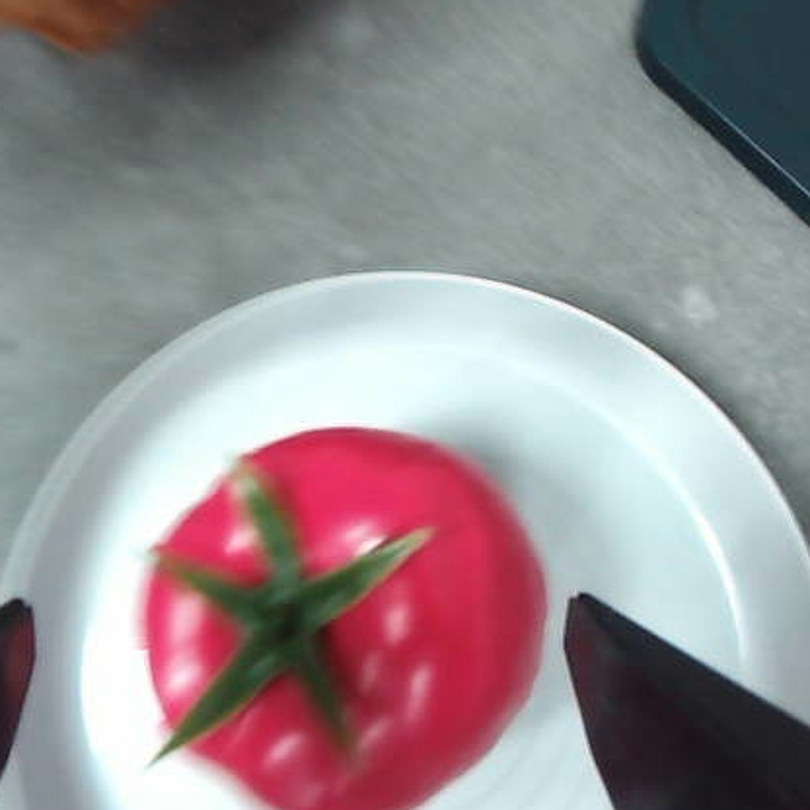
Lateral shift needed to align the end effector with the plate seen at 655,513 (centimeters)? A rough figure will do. 8 centimeters to the right
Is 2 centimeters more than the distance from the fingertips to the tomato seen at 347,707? No
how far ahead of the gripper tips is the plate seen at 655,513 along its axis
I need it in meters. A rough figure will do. About 0.08 meters
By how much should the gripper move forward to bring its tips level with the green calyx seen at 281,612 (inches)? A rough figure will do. About 1 inch
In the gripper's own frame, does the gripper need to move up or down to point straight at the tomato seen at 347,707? Down
